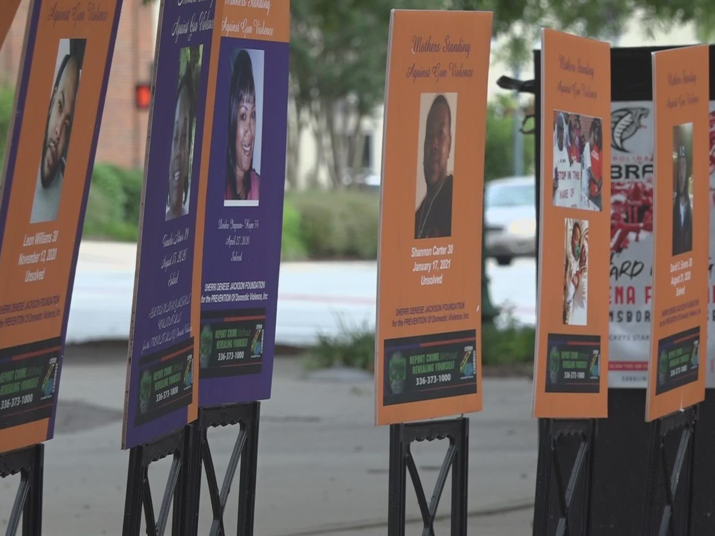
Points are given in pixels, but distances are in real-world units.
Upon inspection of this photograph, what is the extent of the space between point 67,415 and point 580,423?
10.6 meters

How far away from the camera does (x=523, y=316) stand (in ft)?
120

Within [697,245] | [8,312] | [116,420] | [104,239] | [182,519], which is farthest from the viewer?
[104,239]

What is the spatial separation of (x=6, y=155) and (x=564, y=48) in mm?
3360

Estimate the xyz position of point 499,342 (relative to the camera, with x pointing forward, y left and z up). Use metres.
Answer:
(26.29, -1.35, -0.71)

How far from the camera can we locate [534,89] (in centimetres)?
1214

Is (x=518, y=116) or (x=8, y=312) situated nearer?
(x=8, y=312)

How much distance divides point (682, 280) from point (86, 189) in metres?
3.50

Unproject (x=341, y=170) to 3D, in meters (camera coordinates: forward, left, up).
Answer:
(77.38, 0.44, 2.73)

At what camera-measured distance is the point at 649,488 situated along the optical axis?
10.8 m

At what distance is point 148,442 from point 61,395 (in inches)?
569

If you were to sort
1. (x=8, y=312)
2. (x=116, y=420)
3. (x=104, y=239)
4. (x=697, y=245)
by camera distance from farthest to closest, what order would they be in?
(x=104, y=239), (x=116, y=420), (x=697, y=245), (x=8, y=312)

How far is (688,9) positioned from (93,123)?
19.2 meters

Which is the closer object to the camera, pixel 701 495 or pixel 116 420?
pixel 701 495

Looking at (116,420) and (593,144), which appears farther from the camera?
(116,420)

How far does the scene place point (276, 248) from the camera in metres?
10.2

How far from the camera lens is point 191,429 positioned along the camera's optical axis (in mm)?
9478

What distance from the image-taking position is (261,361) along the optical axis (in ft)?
33.9

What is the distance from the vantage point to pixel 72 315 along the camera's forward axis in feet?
121

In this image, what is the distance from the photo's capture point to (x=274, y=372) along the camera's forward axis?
2557cm

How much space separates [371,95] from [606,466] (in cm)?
5937

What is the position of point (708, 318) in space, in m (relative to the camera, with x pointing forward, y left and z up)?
(12.22, -1.55, -0.22)

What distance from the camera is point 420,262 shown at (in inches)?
381
